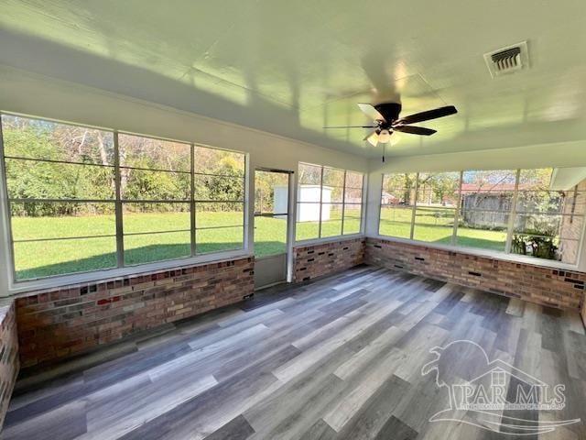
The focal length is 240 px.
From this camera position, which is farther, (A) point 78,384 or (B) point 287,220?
(B) point 287,220

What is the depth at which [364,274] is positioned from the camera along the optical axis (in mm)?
5457

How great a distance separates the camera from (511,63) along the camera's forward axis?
1757 mm

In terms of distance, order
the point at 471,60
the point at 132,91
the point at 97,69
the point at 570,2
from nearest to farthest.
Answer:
the point at 570,2
the point at 471,60
the point at 97,69
the point at 132,91

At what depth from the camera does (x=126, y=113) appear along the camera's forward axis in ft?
8.90

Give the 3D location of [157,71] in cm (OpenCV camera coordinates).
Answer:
(-116, -126, 207)

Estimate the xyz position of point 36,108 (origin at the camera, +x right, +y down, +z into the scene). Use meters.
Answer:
(-2.38, -1.03, 2.25)

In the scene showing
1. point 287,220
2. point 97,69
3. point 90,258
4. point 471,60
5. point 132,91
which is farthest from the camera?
point 287,220

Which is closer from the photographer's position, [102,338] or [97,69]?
[97,69]

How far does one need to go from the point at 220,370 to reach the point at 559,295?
214 inches

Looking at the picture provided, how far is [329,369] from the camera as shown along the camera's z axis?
7.87 ft

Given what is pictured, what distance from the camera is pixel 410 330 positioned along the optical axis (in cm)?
316

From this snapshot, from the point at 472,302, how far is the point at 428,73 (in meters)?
3.92

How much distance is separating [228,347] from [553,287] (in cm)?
530

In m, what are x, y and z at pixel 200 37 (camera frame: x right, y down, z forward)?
(-0.61, -1.20, 1.59)

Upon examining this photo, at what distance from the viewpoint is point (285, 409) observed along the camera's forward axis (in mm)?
1934

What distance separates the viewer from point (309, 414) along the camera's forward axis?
6.20ft

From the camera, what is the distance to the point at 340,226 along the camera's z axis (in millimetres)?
5898

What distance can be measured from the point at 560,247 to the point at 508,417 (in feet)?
12.4

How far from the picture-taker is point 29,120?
93.3 inches

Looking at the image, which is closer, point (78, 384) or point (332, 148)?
point (78, 384)

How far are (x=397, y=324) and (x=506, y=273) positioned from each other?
112 inches

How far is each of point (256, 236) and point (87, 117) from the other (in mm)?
2670
